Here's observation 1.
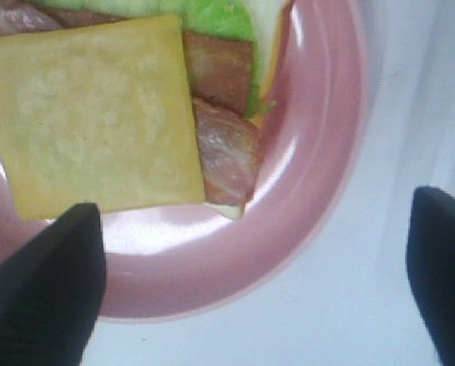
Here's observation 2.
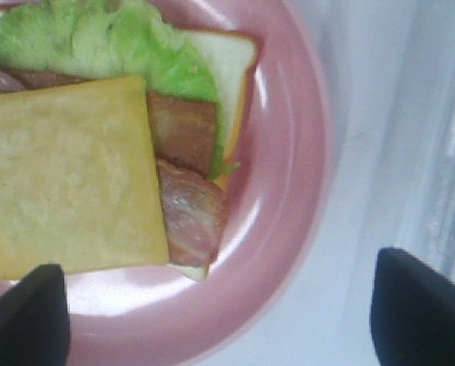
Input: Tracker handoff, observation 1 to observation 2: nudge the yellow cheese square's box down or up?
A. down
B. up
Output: A
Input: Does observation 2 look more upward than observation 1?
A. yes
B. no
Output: A
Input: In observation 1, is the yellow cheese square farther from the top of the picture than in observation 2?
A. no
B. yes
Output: A
